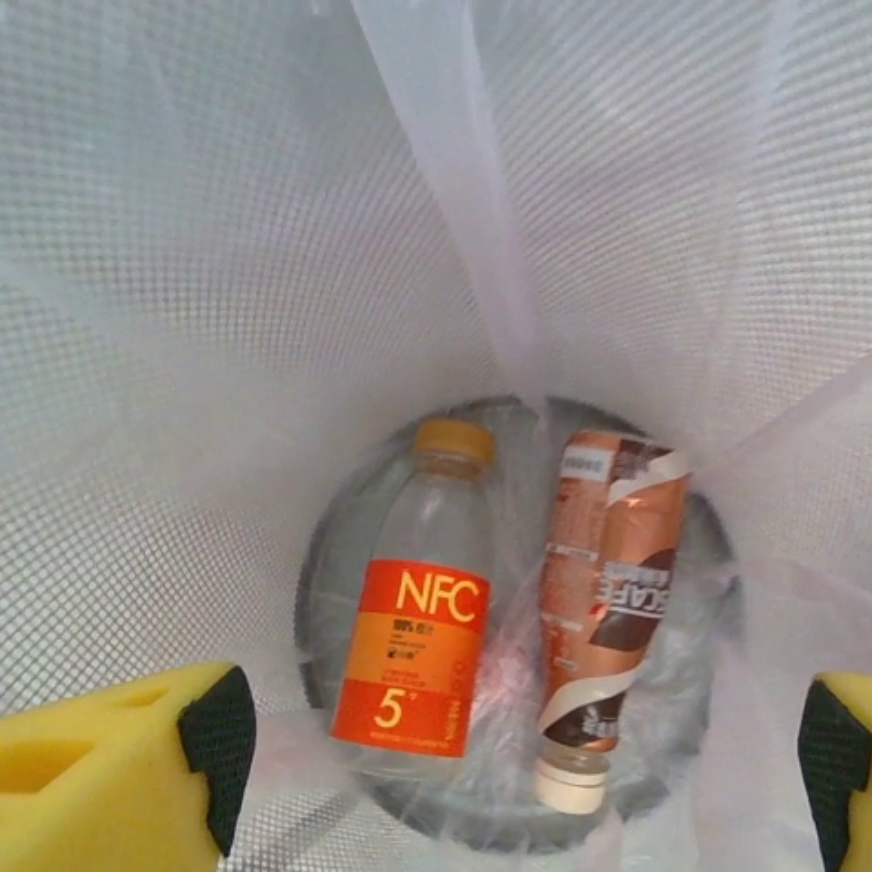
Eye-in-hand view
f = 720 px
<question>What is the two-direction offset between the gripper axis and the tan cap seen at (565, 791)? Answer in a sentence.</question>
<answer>To center the tan cap seen at (565, 791) on the tool axis, the gripper moves 2 centimeters to the right and 20 centimeters down.</answer>
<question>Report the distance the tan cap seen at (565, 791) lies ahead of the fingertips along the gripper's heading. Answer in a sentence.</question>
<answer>Counting only the direction the gripper points, the tan cap seen at (565, 791) is ahead of the jaw tips by 14 centimeters.</answer>
